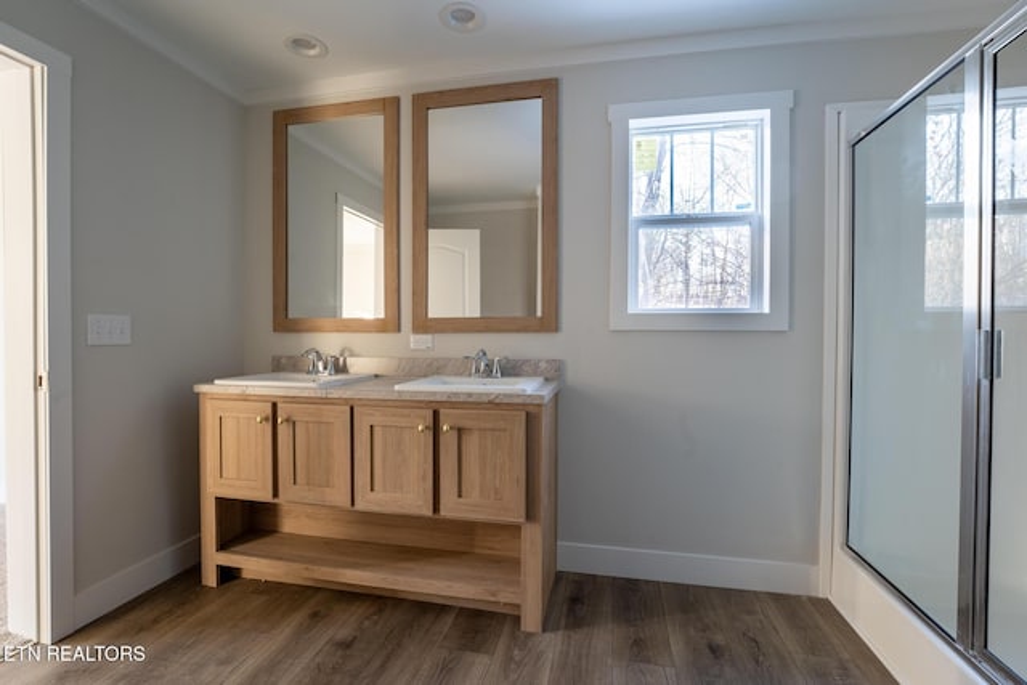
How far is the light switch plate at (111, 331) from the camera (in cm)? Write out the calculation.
Endpoints: (86, 330), (131, 330)
Real span ~ 17.7 cm
Span in pixels = 131 - 86 = 45 px
Focal length ~ 470 px
Depth = focal length * real span / span in pixels = 470 * 17.7 / 45 = 184.9 cm
